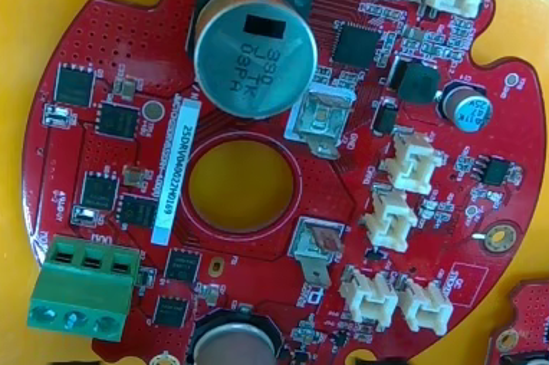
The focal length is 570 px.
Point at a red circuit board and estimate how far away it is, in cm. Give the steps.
Position in the image: (260, 273)
Endpoints: (30, 112), (540, 183)
Size in the image = √((540 − 30)² + (183 − 112)²) = 515 px
Physical size ≈ 9.0 cm
Depth = focal length × physical size ÷ size in the image = 570 × 9.0 ÷ 515 = 10.0 cm
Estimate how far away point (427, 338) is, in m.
0.113
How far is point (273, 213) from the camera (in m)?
0.103
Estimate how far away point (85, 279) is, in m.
0.094
